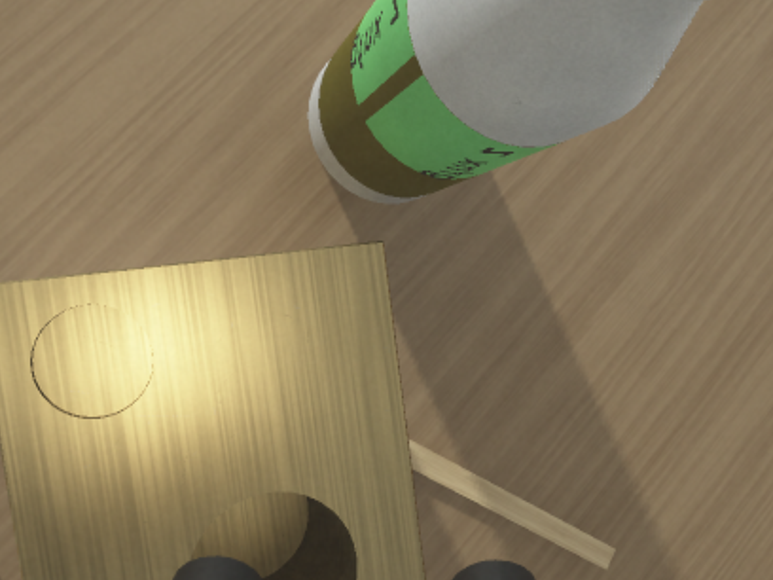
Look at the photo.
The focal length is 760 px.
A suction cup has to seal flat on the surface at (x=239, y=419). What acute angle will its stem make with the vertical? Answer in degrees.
0

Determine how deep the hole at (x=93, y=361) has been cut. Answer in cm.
0.4

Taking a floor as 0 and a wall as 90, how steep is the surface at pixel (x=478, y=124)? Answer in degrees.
90

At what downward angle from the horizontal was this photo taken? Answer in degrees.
72

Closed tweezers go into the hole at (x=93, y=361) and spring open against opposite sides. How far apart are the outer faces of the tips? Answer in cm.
2.5

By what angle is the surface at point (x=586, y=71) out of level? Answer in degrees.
65

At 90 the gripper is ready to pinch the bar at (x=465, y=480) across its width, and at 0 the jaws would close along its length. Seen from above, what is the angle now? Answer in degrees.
28

